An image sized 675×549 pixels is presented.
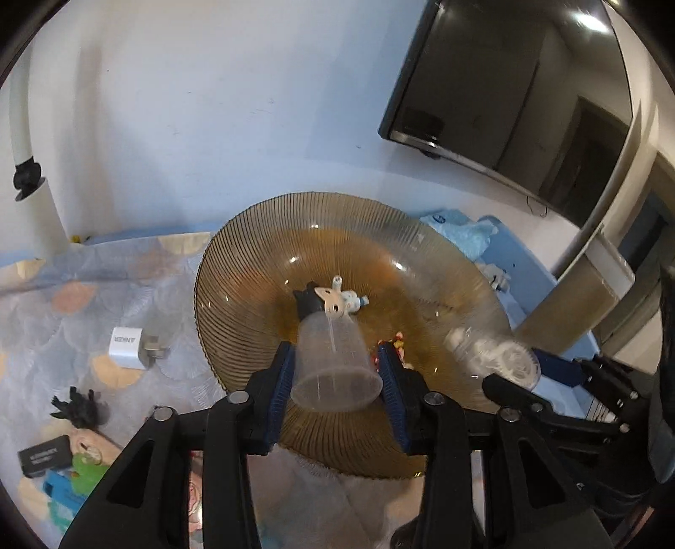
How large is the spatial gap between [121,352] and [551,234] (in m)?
1.234

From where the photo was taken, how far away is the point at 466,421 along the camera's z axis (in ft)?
0.201

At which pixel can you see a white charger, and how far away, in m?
[125, 341], 0.141 m

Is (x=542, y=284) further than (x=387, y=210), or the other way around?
(x=542, y=284)

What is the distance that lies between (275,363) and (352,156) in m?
0.284

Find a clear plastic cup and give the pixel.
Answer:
[329,338]

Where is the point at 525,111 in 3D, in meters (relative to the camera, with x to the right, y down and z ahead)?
(0.225, -0.201, 0.191)

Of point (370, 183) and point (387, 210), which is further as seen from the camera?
point (370, 183)

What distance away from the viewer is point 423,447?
63 millimetres

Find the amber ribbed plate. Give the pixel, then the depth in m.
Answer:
[236,270], 0.190 m

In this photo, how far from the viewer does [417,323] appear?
0.269 m

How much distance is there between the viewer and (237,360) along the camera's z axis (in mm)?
150

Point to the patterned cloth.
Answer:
(63, 296)

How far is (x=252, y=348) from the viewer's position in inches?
6.87

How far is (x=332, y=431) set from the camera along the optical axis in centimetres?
13.7

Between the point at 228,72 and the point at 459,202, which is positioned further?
the point at 459,202

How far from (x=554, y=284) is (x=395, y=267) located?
0.927 feet

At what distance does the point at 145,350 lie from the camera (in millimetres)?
157

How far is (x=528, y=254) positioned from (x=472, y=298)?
8.61 inches

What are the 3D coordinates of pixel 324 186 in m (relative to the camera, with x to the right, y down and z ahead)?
(-0.013, -0.125, 0.323)

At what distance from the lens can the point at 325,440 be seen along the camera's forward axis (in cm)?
12.6
